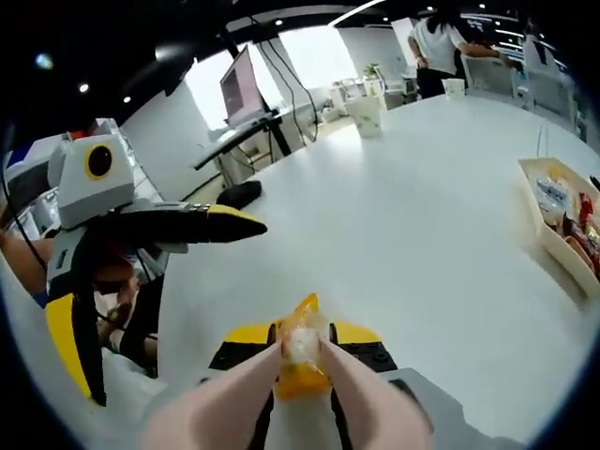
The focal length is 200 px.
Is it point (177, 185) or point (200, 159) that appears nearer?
point (200, 159)

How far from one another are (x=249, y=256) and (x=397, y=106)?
3.711 meters

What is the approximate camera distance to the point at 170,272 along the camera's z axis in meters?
0.282

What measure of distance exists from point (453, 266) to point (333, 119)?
4.462 m

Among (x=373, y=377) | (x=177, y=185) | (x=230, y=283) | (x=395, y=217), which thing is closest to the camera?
(x=373, y=377)

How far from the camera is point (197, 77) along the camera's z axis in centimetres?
264.4

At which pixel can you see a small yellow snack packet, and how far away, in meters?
[301,350], 0.101 meters

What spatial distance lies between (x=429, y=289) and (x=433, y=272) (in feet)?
0.050

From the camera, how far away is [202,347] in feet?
0.499

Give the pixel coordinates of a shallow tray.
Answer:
(552, 239)

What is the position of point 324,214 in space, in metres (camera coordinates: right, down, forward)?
(0.025, -0.021, 0.231)

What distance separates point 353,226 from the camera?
197 mm

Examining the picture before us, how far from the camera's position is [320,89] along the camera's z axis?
3733mm

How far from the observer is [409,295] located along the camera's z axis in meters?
0.123

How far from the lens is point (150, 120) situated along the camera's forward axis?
2.626 m

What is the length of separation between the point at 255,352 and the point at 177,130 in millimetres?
4359

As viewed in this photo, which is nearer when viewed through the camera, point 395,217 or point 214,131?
point 395,217

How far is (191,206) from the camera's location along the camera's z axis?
0.142 m

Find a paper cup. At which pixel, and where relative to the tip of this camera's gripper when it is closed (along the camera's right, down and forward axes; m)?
(367, 114), offset (0.120, -0.294, 0.211)

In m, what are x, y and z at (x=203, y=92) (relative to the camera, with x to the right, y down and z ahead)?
(-1.980, -2.792, 2.863)

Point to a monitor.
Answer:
[238,90]
